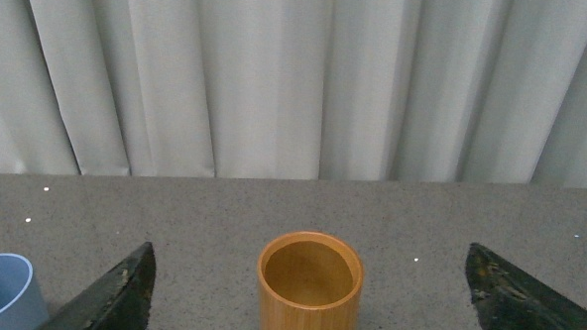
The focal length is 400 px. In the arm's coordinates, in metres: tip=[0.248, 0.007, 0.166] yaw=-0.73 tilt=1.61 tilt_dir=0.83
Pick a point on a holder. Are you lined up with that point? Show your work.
Holder: pixel (309, 322)
Spot straight below the gripper: below the image
Offset right in the image ≈ 0.017 m
Offset up in the image ≈ 0.119 m
Image right, in the arm's axes = (cos(yaw), sin(yaw)) = (cos(-0.73), sin(-0.73)) = (0.745, -0.667)
Image up, in the arm's axes = (-sin(yaw), cos(yaw)) = (0.667, 0.745)
Move = offset right × image right + offset up × image up = 0.017 × (0.745, -0.667) + 0.119 × (0.667, 0.745) = (0.092, 0.077) m
Target = tip + move = (0.248, 0.007) + (0.092, 0.077) = (0.340, 0.084) m
Length of the move = √(0.092² + 0.077²) = 0.120 m
Lined up (within 0.02 m)? 0.120 ≥ 0.02, so no
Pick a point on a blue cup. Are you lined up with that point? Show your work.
Blue cup: pixel (8, 326)
Spot straight below the gripper: below the image
Offset right in the image ≈ -0.220 m
Offset up in the image ≈ 0.136 m
Image right, in the arm's axes = (cos(yaw), sin(yaw)) = (cos(-0.73), sin(-0.73)) = (0.745, -0.667)
Image up, in the arm's axes = (-sin(yaw), cos(yaw)) = (0.667, 0.745)
Move = offset right × image right + offset up × image up = -0.220 × (0.745, -0.667) + 0.136 × (0.667, 0.745) = (-0.073, 0.248) m
Target = tip + move = (0.248, 0.007) + (-0.073, 0.248) = (0.175, 0.255) m
Length of the move = √((-0.073)² + 0.248²) = 0.259 m
Lined up (within 0.02 m)? 0.259 ≥ 0.02, so no
